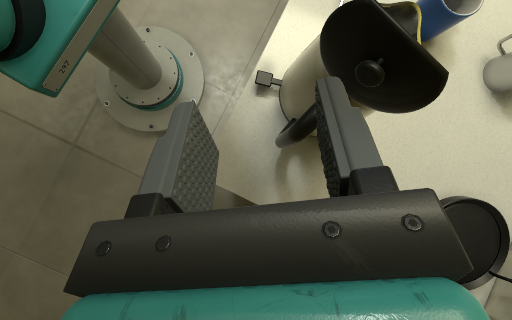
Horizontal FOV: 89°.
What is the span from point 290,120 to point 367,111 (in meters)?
0.146

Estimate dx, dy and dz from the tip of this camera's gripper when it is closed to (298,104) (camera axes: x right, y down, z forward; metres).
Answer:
(0.064, -0.067, 0.276)

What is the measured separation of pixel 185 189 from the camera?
98mm

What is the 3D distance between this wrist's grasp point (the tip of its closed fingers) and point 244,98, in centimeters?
36.8

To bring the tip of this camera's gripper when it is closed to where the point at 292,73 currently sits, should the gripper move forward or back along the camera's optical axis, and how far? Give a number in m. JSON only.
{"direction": "forward", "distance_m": 0.279}

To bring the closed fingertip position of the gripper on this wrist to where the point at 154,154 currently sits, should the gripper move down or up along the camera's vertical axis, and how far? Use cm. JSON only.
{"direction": "down", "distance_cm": 1.8}

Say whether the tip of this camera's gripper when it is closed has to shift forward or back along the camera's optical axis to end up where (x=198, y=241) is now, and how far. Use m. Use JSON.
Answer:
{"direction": "back", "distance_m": 0.063}

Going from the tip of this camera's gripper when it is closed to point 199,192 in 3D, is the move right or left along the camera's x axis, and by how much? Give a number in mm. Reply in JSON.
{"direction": "left", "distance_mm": 27}

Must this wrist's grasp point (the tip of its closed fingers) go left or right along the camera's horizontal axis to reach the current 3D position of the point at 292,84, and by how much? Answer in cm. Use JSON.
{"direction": "right", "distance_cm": 5.5}

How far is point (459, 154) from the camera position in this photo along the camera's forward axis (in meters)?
0.520

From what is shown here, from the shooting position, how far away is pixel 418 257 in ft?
0.177

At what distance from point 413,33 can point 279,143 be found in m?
0.216

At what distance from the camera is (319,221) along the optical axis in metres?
0.063

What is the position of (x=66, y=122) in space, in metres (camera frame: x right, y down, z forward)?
(-0.965, -0.191, 1.319)

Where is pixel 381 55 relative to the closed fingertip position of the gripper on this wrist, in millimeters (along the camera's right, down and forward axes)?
(101, -66, 83)

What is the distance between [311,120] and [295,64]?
148mm

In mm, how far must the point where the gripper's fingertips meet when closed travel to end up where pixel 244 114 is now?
361

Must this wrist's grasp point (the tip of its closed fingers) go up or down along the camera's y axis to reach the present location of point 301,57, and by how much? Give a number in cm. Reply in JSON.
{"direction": "up", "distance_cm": 13.2}

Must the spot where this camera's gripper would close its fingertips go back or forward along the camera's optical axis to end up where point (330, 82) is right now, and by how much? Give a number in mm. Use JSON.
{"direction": "back", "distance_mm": 24}

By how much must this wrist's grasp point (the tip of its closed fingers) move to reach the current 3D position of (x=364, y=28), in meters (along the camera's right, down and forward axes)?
(0.084, -0.085, 0.076)
